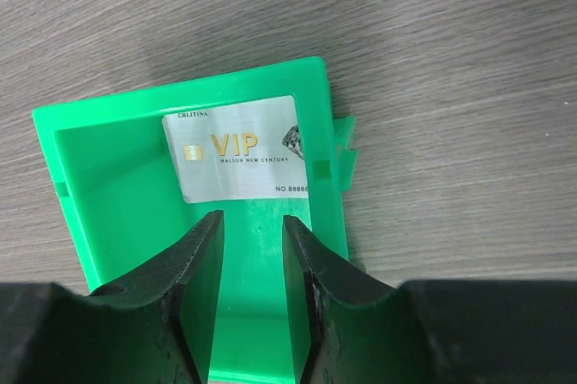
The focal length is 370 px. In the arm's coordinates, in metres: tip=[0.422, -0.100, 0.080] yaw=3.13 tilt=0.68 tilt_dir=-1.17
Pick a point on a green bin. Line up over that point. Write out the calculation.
Green bin: at (113, 187)
Going straight down, the gripper lands at: (282, 184)
Gap right in the image ≈ -0.073 m
Gap up in the image ≈ 0.005 m
Image right, in the arm's axes = (cos(yaw), sin(yaw)) = (cos(3.13), sin(3.13)) = (-1.000, 0.012)
Image up, in the arm's axes = (-sin(yaw), cos(yaw)) = (-0.012, -1.000)
Move = gap right × image right + gap up × image up = -0.073 × (-1.000, 0.012) + 0.005 × (-0.012, -1.000) = (0.073, -0.006) m
New position = tip + move = (0.422, -0.100) + (0.073, -0.006) = (0.495, -0.106) m
Distance to move = √(0.073² + (-0.006)²) = 0.073 m
Lined up already (within 0.02 m)? 0.073 ≥ 0.02, so no
